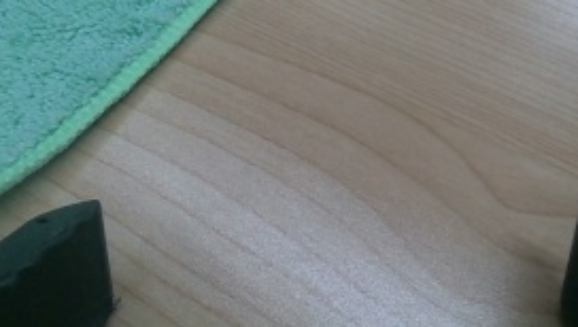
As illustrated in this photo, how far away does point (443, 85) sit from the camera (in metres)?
0.123

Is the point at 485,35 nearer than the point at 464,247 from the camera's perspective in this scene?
No

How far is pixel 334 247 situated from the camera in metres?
0.101

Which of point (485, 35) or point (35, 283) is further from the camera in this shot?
point (485, 35)

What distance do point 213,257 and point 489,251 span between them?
6.1 centimetres

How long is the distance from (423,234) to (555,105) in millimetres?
53

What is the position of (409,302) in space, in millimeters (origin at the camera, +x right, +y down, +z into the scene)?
(25, 29, 95)

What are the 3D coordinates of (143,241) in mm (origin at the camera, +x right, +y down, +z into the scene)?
(-32, 17, 102)

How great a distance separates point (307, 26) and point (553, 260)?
0.087m

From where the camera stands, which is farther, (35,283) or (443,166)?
(443,166)

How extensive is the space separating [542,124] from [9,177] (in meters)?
0.131

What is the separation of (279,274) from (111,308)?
0.115 feet

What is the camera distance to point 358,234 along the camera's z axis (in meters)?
0.103

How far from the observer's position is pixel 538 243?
101 millimetres

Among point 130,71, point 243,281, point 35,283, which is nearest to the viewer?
point 35,283

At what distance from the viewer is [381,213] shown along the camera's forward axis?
0.345 feet

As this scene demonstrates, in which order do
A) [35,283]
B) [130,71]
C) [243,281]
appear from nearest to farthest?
[35,283] → [243,281] → [130,71]

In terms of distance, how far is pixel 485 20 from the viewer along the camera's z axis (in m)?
0.134

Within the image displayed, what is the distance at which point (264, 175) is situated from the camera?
11.0cm

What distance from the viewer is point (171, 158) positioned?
112 mm

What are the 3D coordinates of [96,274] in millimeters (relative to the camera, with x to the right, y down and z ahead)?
(-33, 19, 78)

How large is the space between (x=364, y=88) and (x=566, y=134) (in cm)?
5.2

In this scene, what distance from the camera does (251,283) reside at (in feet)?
0.319
